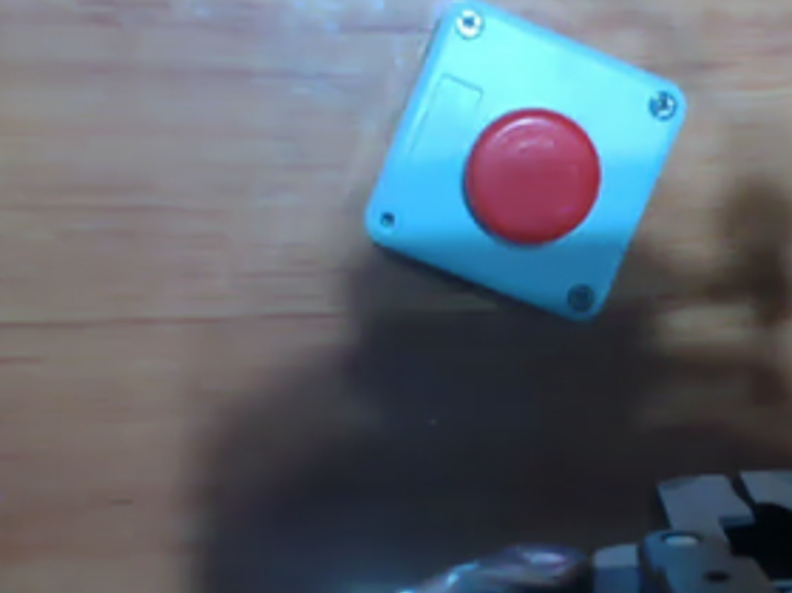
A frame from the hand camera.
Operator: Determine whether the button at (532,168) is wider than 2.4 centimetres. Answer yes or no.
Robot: yes
